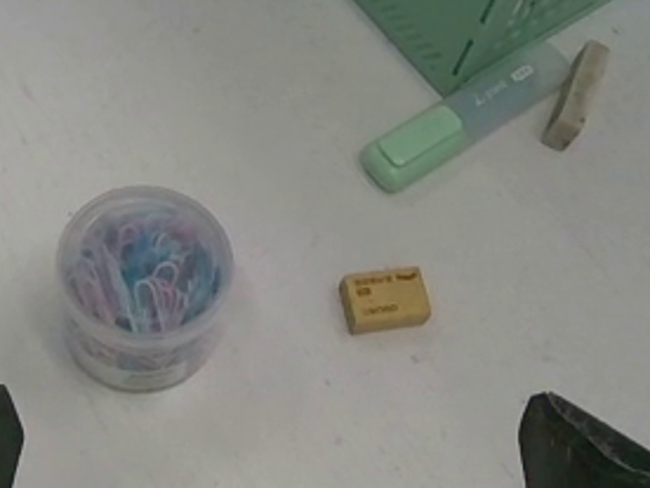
camera to the point at column 154, row 78 distance pls
[centimeters]
Answer: 41
Give me the range from the camera to the point at column 474, row 31. [centimeters]
Answer: 40
What is the distance between the camera and the point at column 151, row 328? [centimeters]
Answer: 31
Estimate the camera's range to the point at column 330, row 335. [centimeters]
Answer: 37
What's the range from the camera to the point at column 17, row 182? [centimeters]
Answer: 37
